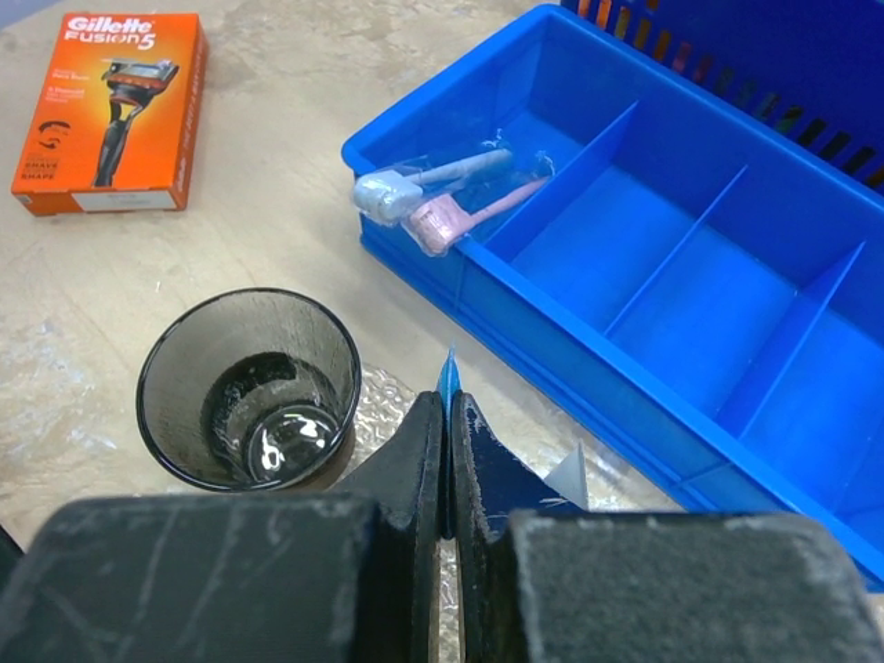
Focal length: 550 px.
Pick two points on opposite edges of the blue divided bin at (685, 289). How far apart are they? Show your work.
Real size ≈ 20.6 cm
Edges: (573, 414), (792, 143)
Apparent size = √((792 - 573)² + (414 - 143)²) = 348 px
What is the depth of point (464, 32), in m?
0.475
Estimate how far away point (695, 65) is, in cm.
34.8
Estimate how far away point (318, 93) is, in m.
0.429
